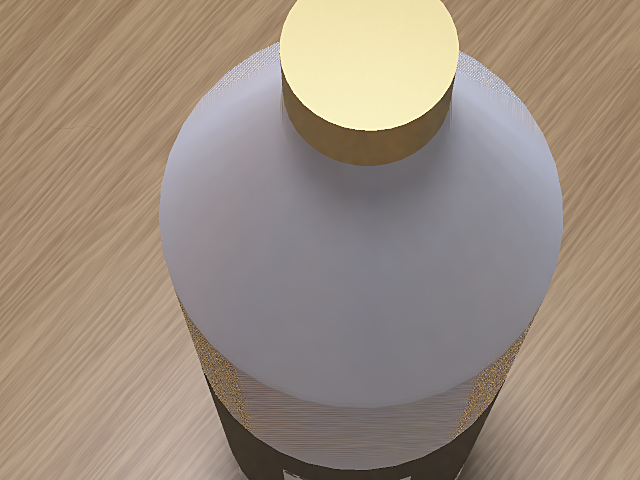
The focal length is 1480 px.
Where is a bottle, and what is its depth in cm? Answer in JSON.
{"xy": [359, 243], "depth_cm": 27.5}
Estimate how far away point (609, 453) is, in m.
0.54
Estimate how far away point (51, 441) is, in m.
0.54
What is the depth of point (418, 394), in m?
0.31
